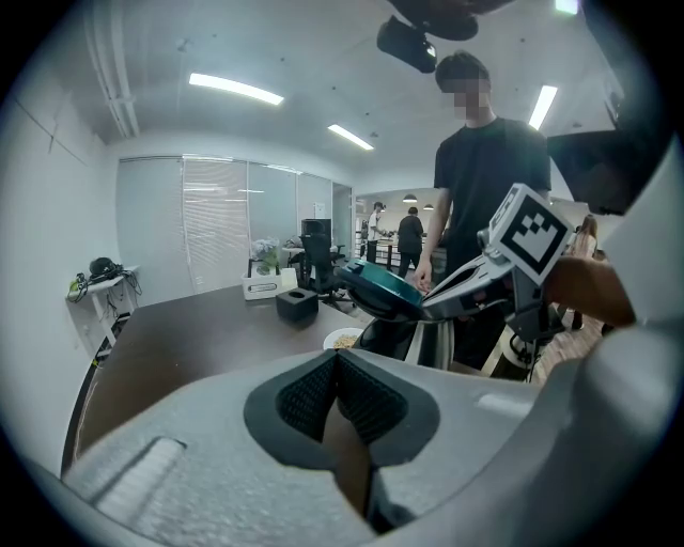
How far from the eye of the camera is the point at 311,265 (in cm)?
194.8

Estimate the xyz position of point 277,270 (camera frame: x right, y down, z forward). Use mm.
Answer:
(-304, -2, 785)

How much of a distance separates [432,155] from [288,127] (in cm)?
333.3

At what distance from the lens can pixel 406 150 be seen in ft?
10.946

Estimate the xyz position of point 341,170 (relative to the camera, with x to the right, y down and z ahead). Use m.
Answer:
(0.108, -2.862, 4.138)

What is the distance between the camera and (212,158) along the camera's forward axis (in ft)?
6.378

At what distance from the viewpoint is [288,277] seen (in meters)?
0.748

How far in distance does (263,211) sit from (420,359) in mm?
3360

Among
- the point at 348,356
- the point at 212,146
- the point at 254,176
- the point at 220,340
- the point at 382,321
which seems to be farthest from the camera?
the point at 254,176

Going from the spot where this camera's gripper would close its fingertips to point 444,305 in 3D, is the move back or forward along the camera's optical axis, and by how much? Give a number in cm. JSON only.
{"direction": "forward", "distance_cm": 6.1}

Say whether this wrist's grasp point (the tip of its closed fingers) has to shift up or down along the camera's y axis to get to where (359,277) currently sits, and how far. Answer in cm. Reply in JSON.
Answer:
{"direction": "up", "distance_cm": 4.9}

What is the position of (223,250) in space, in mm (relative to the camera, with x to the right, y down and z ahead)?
(-1973, -360, 2457)

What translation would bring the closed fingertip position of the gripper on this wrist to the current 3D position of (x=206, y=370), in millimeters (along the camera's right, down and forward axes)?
(-322, 185, 178)

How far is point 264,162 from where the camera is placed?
8.624 feet

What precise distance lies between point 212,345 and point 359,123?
4.541m

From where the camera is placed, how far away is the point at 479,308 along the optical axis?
140 mm

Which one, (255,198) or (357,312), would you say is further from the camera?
(255,198)

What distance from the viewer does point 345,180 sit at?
4334mm

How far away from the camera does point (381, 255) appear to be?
464.3 centimetres

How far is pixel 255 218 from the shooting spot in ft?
9.128

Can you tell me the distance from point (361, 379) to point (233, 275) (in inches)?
125.96

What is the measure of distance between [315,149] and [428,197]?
131.68 inches

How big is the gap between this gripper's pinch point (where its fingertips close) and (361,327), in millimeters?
416

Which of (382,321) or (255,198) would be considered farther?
(255,198)

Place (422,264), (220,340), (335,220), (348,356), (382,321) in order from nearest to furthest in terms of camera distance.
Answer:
1. (348,356)
2. (382,321)
3. (220,340)
4. (422,264)
5. (335,220)

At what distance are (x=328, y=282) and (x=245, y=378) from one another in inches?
69.87

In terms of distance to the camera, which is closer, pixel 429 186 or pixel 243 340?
pixel 243 340
